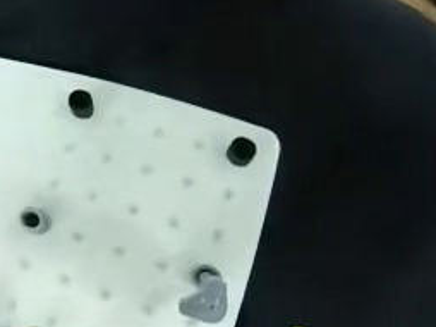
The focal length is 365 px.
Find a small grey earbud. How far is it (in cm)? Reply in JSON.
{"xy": [203, 302], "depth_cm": 12.7}
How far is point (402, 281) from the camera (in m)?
0.175
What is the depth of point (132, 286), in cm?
15.8
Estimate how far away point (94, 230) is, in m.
0.162
